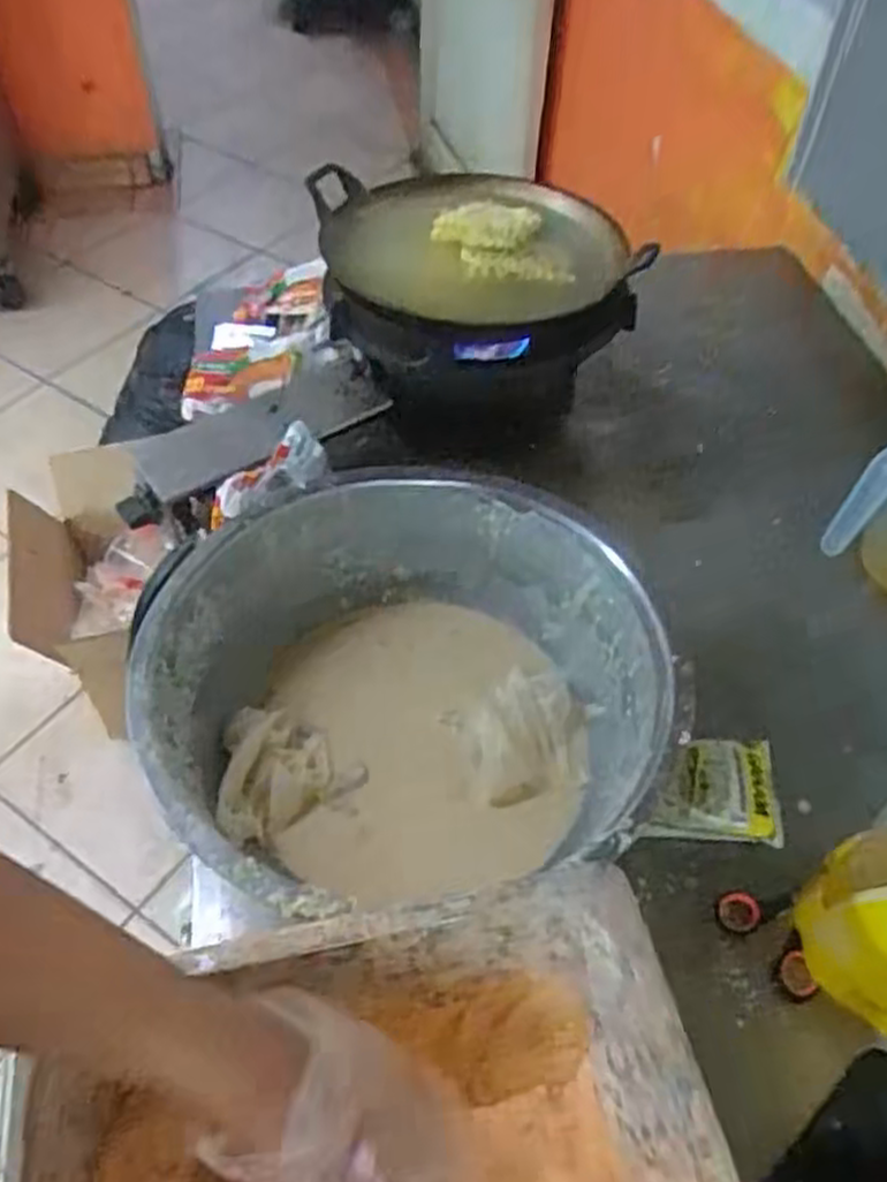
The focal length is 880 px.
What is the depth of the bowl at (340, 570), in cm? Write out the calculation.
Endpoints: (126, 693), (676, 693)
Actual size ≈ 40.9 cm
Size in pixels = 676 - 126 = 550 px
Distance = focal length · actual size / size in pixels = 880 · 40.9 / 550 = 65.4 cm
